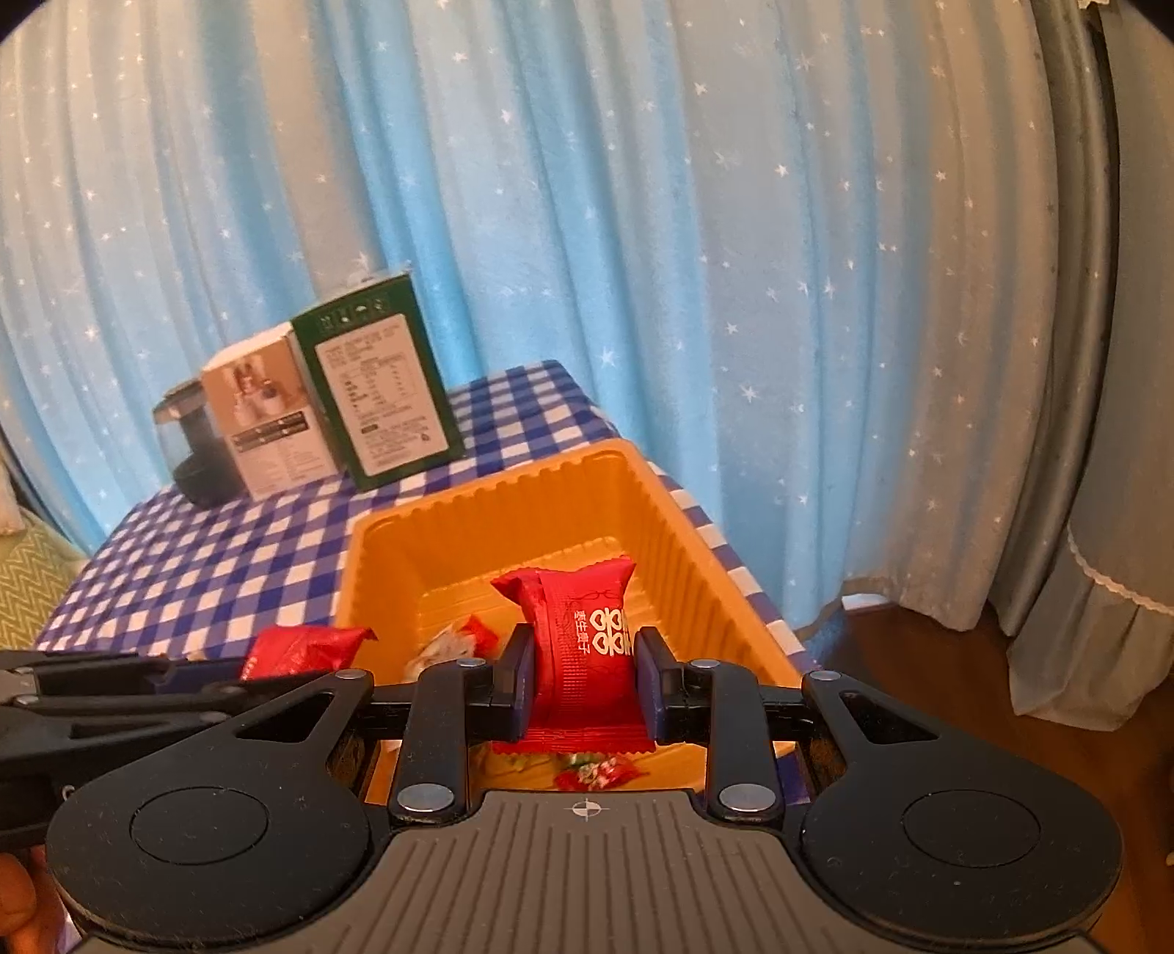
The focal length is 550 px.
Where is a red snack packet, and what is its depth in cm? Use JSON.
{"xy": [585, 667], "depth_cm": 12.9}
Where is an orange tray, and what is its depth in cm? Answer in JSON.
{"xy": [422, 561], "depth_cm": 38.9}
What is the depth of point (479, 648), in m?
0.316
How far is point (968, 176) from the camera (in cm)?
61.0
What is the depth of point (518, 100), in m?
0.579
